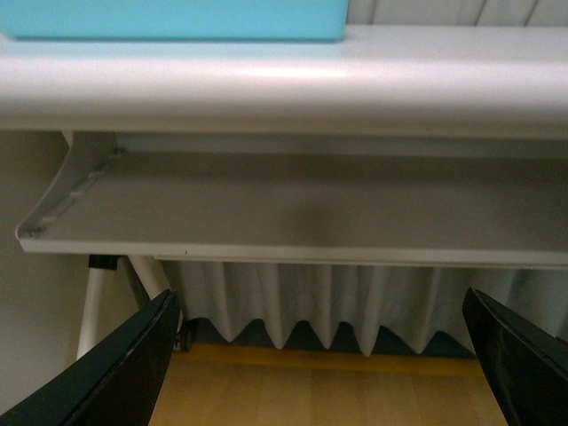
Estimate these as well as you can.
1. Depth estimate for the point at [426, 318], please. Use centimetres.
The depth is 82.3 centimetres.
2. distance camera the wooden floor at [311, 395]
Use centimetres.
I'd estimate 79.1 centimetres.
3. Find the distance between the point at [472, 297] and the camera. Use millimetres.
It's roughly 97 millimetres from the lens.
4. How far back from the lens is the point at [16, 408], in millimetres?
I'd say 60 millimetres.
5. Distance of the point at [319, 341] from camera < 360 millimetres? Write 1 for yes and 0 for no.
0
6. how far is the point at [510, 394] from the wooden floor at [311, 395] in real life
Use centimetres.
Looks like 79.4 centimetres.
